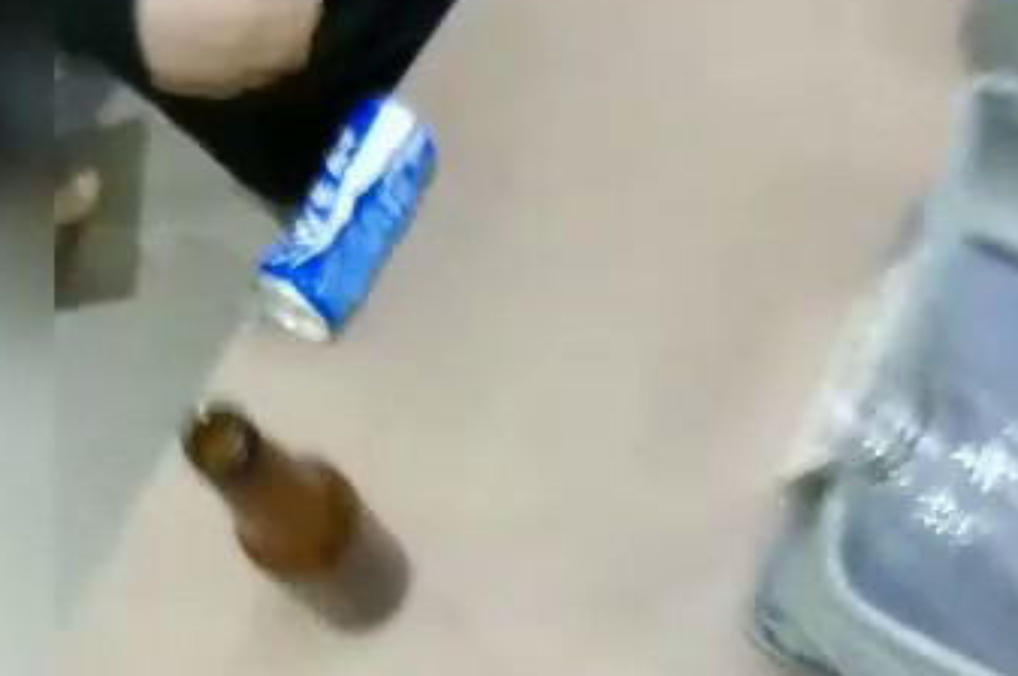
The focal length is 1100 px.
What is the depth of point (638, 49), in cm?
60.8
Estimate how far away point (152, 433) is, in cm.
162.5
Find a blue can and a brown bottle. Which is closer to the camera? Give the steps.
Blue can: at (324, 261), depth: about 55.5 cm
Brown bottle: at (303, 529), depth: about 42.2 cm
Compare the depths: 42.2 < 55.5
Closer to the camera: brown bottle
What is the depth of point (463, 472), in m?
0.547
